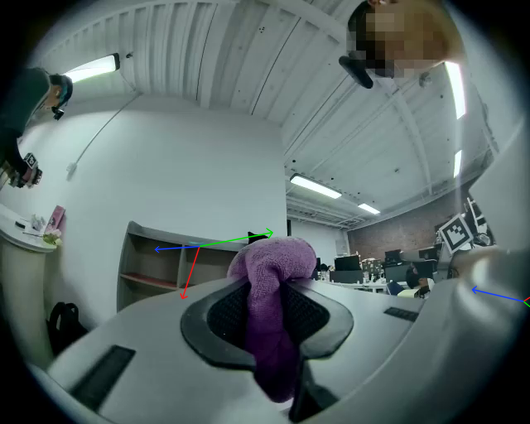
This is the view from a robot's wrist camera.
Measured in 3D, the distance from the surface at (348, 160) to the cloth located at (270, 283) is 2.65 metres.
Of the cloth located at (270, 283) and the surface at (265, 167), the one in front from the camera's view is the cloth located at (270, 283).
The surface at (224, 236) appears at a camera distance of 0.75 metres.
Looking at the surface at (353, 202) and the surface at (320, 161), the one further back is the surface at (353, 202).
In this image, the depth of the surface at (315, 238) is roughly 4.61 metres.
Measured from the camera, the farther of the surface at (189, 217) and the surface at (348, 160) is the surface at (348, 160).
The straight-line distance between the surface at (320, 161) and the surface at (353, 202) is 1.95 metres.
